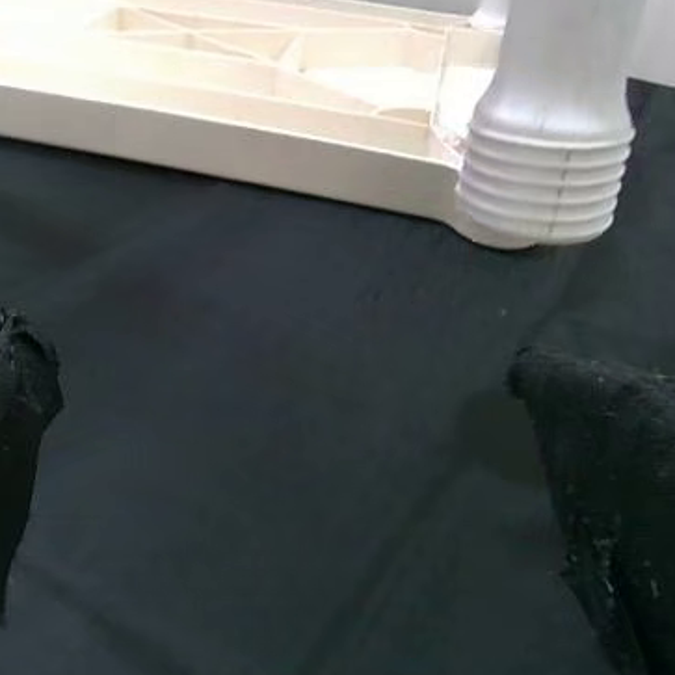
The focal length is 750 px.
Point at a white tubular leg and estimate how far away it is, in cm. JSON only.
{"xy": [551, 131], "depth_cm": 33.6}
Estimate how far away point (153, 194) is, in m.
0.423
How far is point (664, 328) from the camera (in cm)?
34.1
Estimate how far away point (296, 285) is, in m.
0.355
